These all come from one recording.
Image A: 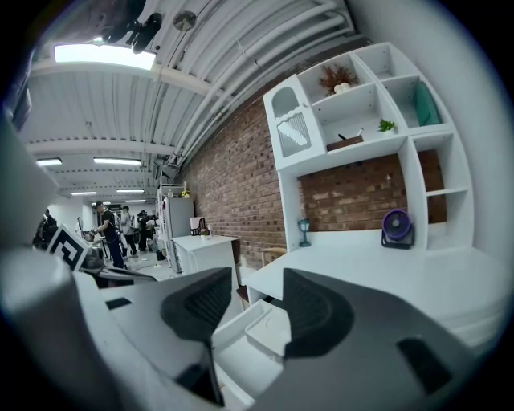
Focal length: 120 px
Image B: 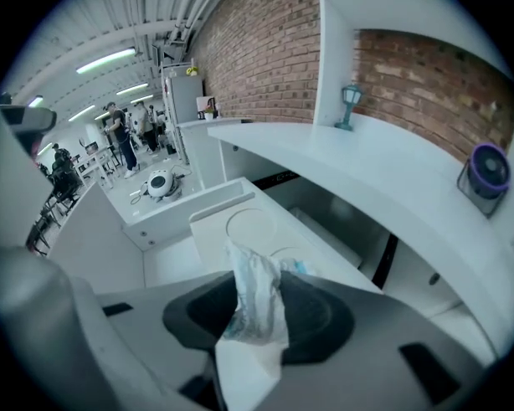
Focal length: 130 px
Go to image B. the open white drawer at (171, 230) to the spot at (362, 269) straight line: 0.6 meters
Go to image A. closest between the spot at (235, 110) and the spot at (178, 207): the spot at (235, 110)
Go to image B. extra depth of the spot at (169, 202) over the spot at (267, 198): 1.1 meters
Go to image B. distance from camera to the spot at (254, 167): 0.3 meters
